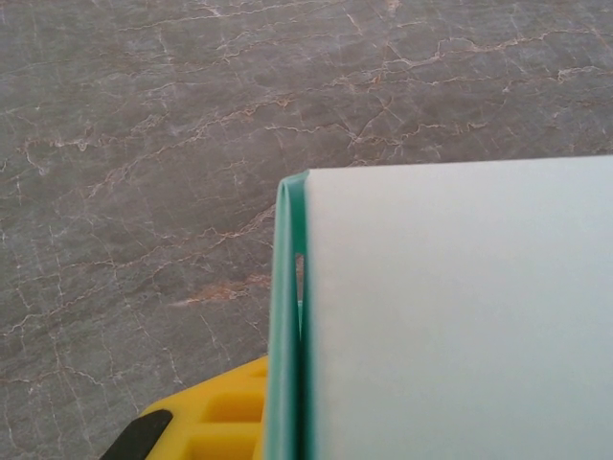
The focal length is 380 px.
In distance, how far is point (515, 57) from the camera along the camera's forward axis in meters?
0.284

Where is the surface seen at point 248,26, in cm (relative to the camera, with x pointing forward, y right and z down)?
(27.3, -3.9, -14.9)

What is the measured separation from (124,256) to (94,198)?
0.040 meters

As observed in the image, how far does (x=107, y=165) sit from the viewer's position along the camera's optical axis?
0.723ft

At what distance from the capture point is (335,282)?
5.6cm

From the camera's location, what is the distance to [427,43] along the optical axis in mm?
282

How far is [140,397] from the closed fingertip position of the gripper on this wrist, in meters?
0.121

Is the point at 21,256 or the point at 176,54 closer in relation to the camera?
the point at 21,256

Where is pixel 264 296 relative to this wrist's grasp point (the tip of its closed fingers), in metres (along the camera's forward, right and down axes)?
(0.105, -0.021, 0.000)

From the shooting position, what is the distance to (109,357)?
18.1 cm

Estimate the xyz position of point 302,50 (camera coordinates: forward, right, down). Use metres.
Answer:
(0.268, 0.000, -0.129)

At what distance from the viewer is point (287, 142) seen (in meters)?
0.237

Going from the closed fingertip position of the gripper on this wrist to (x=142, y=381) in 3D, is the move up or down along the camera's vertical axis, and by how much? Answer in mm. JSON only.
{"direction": "down", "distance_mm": 37}

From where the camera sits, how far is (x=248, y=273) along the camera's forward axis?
203 millimetres

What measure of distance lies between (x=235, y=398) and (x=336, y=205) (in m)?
0.041

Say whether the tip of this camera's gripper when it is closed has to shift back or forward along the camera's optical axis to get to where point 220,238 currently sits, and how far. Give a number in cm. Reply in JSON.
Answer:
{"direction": "forward", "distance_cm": 11.6}

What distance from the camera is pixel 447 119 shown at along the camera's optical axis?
0.255 metres

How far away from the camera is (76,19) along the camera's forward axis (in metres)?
0.262

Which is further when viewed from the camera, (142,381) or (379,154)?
(379,154)

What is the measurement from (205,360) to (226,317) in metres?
0.023

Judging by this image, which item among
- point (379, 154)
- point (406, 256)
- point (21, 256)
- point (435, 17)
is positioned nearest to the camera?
point (406, 256)

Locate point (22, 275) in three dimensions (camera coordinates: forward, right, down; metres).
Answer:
(0.192, -0.144, 0.023)

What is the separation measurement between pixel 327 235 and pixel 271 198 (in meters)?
0.162

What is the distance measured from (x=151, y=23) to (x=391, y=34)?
0.574ft

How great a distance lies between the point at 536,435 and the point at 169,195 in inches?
8.14

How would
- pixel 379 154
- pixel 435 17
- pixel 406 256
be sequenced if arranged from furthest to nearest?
pixel 435 17 → pixel 379 154 → pixel 406 256
